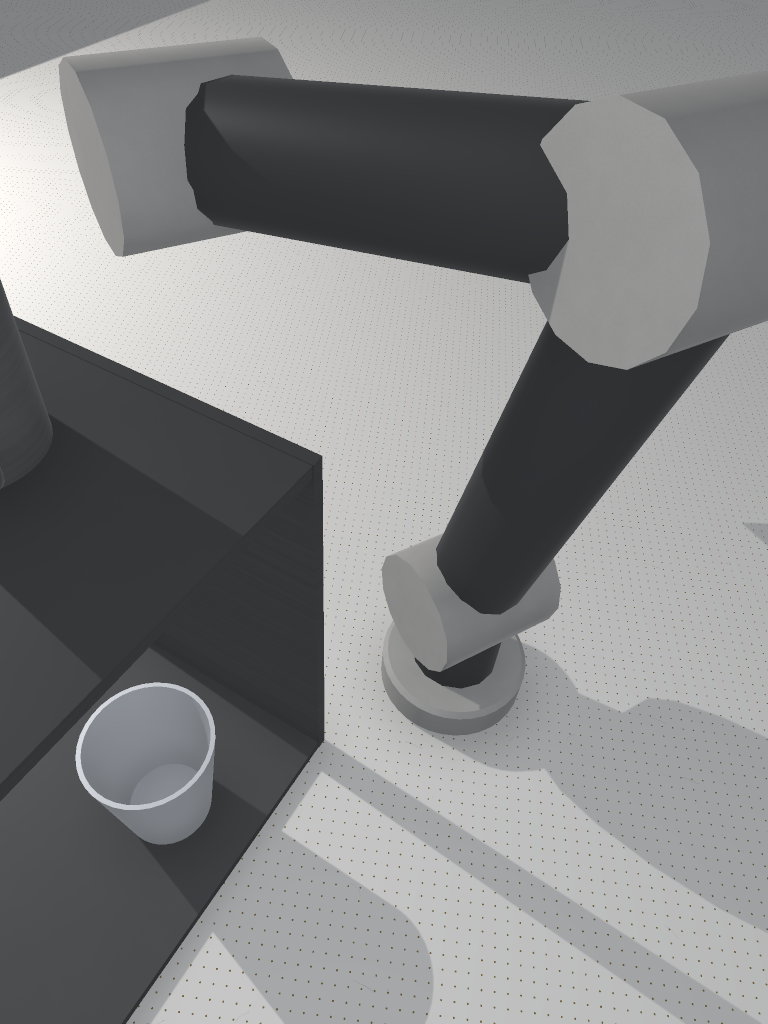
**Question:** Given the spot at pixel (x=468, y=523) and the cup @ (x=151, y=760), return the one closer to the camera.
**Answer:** The spot at pixel (x=468, y=523).

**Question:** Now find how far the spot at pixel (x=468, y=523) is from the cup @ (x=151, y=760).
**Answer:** About 302 mm.

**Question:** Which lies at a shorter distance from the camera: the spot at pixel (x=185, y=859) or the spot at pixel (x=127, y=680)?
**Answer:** The spot at pixel (x=185, y=859).

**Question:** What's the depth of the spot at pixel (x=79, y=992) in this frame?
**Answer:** About 467 mm.

